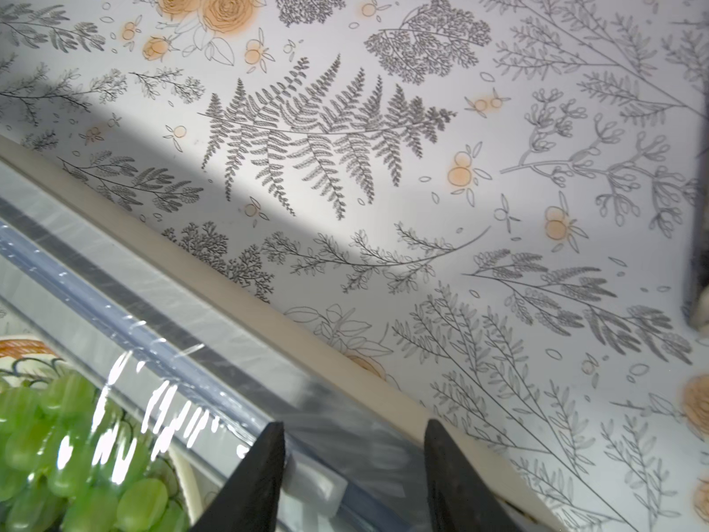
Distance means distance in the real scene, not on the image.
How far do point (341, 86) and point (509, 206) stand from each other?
0.12 meters

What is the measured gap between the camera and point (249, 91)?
0.20m

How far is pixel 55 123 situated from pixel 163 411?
223mm

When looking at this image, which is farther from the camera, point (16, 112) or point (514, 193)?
point (16, 112)

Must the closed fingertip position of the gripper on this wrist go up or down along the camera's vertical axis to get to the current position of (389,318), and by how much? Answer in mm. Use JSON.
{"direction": "up", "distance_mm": 24}

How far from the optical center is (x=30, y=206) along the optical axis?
125 millimetres

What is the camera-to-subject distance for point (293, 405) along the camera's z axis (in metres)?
0.10

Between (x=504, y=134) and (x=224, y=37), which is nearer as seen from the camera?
(x=504, y=134)

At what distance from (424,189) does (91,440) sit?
0.670ft

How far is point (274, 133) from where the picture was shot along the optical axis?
190mm

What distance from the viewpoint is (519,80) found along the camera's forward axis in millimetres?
180

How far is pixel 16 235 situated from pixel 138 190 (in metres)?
0.08

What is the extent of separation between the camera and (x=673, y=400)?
0.481 feet

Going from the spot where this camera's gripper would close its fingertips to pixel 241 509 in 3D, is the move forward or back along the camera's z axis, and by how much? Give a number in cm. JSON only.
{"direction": "back", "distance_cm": 3.4}

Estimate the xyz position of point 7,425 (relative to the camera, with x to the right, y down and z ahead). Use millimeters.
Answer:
(-159, 68, 133)

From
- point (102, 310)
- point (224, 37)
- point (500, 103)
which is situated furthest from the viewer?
point (224, 37)

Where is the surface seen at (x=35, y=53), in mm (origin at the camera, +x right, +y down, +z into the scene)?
(-238, -147, 218)

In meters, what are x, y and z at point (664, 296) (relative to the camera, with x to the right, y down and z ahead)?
(0.158, 0.015, 0.154)

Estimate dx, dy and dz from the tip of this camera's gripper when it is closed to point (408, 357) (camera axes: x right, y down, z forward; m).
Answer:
(0.030, -0.005, 0.067)

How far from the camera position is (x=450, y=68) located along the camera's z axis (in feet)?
0.61

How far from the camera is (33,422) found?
0.434 ft

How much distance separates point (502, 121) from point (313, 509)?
7.86 inches

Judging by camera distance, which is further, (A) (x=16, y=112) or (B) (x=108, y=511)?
(A) (x=16, y=112)

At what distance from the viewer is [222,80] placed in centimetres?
19.9

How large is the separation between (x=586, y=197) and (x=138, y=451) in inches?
10.21

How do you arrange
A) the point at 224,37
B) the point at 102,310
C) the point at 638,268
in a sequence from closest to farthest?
1. the point at 102,310
2. the point at 638,268
3. the point at 224,37

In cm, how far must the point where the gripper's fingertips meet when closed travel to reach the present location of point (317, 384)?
2.1
